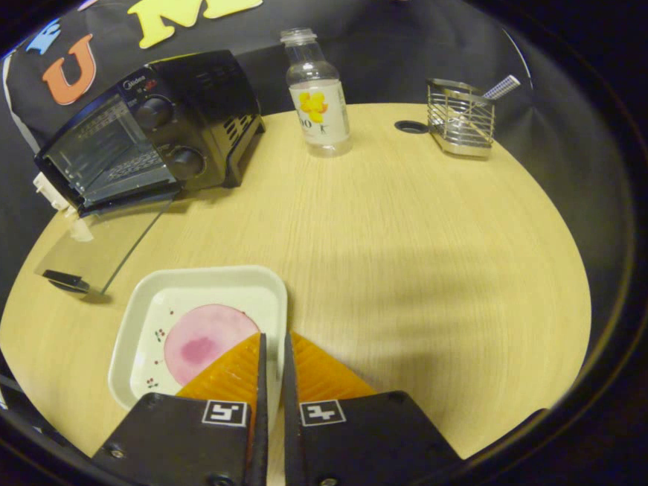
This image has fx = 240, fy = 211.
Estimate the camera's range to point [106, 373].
I'd say 11.1 cm.
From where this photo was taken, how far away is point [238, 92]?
Roughly 25.6 cm from the viewpoint.
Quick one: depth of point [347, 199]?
Its depth is about 22.2 cm.
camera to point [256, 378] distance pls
Around 8.6 cm.
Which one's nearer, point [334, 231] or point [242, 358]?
I'd say point [242, 358].
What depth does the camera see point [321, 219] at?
Maybe 20.8 cm.
